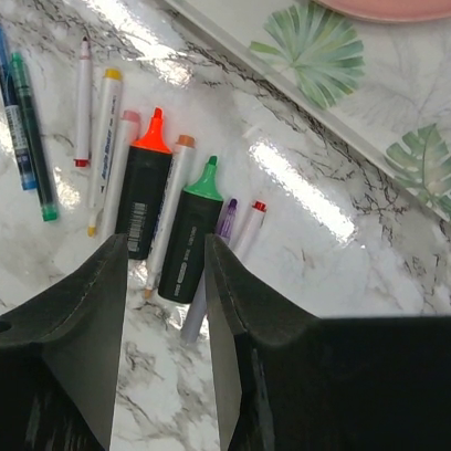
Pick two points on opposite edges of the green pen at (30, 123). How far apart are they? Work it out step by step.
Real size ≈ 11.6 cm
Edge pixels: (15, 52), (51, 220)
Size in pixels = √((51 - 15)² + (220 - 52)²) = 172 px
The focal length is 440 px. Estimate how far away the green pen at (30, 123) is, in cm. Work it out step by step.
Distance = focal length · real size / size in pixels = 440 · 11.6 / 172 = 29.7 cm
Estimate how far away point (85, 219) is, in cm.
30.0
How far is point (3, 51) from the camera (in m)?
0.29
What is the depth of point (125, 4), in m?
0.29
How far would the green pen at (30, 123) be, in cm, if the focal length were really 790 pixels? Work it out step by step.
Distance = focal length · real size / size in pixels = 790 · 11.6 / 172 = 53.3 cm
